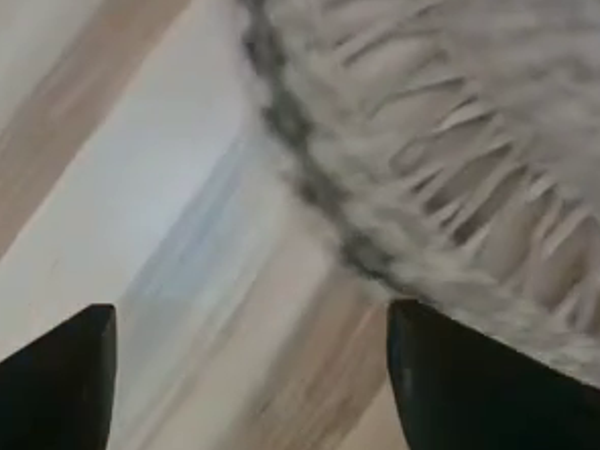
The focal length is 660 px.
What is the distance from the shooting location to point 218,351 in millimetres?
220

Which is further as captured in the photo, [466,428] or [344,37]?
[344,37]

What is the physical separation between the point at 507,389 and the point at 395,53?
0.560 ft

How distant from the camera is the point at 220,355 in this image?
22.0 centimetres

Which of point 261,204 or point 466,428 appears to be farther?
point 261,204

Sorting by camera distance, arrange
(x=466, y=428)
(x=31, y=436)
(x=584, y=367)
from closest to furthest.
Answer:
1. (x=31, y=436)
2. (x=466, y=428)
3. (x=584, y=367)

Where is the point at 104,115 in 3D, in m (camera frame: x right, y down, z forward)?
(-0.070, -0.039, 0.228)

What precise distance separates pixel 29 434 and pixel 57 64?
19.3 centimetres

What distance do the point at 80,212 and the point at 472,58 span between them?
0.14m

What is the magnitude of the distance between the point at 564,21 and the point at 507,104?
33 mm

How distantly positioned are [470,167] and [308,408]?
9.5cm

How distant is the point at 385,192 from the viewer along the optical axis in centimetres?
22.4

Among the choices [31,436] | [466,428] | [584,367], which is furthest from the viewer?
[584,367]

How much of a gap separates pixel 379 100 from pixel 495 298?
74 mm

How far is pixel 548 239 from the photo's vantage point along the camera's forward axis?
224 mm

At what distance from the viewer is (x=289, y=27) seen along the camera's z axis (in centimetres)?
22.9

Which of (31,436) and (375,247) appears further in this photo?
(375,247)

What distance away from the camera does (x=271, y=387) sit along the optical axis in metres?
0.22

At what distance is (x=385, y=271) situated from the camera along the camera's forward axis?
22.2 cm

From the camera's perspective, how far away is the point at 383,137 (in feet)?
0.74

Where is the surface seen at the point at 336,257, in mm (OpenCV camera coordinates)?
(11, 11, 224)

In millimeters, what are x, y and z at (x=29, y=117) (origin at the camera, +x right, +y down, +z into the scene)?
(-98, -39, 227)

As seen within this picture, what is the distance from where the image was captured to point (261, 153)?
0.23 m
